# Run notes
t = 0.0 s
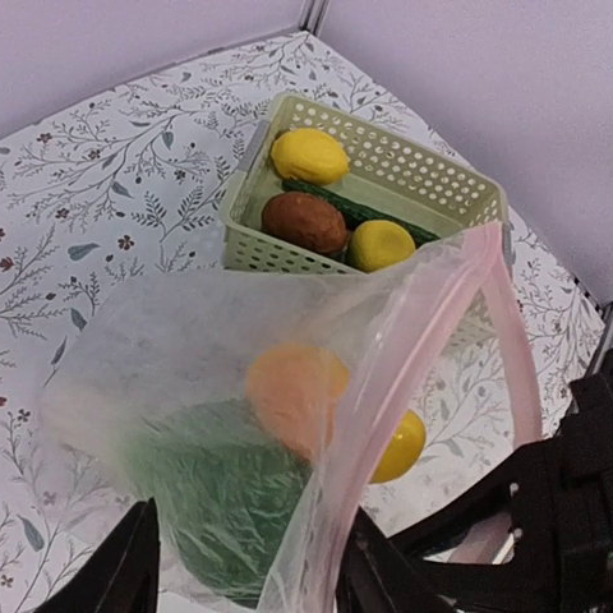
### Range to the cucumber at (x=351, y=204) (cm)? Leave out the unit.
46.1

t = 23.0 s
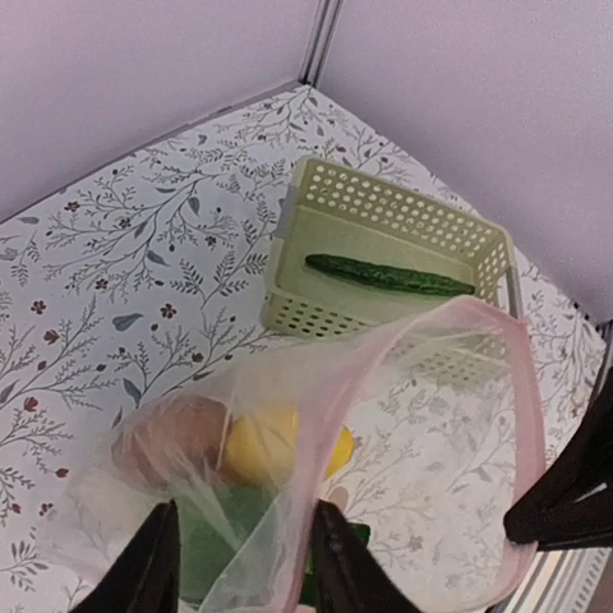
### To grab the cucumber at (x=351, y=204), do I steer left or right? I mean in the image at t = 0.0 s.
right

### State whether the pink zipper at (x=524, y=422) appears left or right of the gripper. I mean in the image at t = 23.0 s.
right

